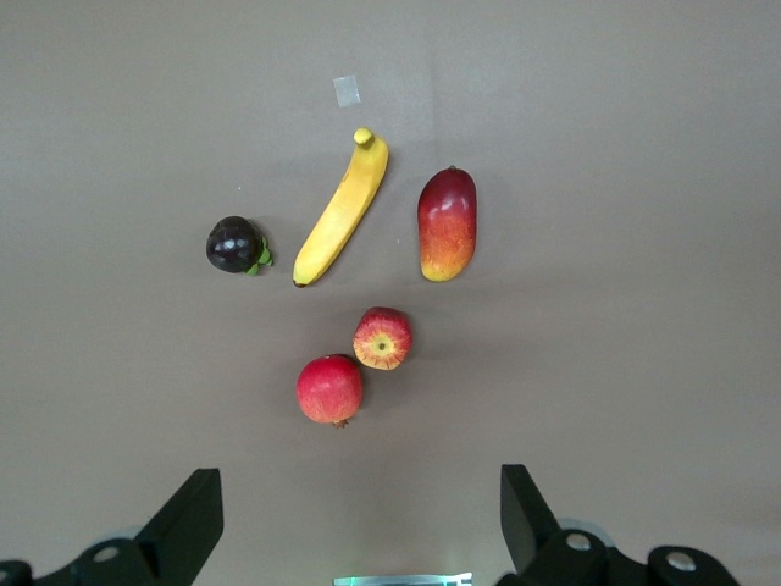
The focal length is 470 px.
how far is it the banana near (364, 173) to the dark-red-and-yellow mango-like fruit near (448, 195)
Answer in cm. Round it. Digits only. 9
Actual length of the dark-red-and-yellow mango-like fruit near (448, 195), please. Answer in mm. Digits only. 117
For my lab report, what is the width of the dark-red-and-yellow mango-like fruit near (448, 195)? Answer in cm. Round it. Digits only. 6
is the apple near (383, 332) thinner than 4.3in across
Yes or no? Yes.
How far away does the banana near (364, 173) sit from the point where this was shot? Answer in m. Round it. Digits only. 0.50
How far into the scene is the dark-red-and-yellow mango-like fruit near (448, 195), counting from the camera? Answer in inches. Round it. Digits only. 19
